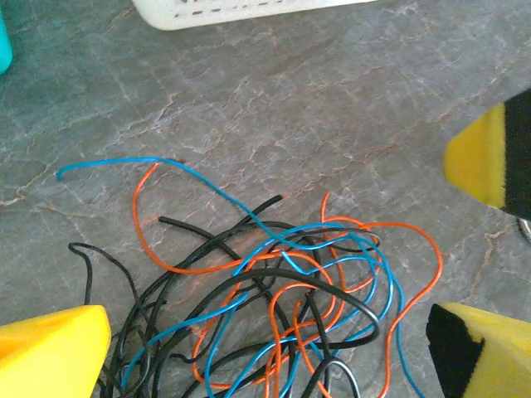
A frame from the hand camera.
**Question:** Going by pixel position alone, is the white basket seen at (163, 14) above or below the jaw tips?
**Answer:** above

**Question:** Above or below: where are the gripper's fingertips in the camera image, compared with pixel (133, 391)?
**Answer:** above

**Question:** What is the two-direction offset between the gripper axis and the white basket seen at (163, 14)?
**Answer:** left: 5.9 centimetres, then up: 8.7 centimetres

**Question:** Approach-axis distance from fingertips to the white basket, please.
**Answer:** around 14.0 centimetres

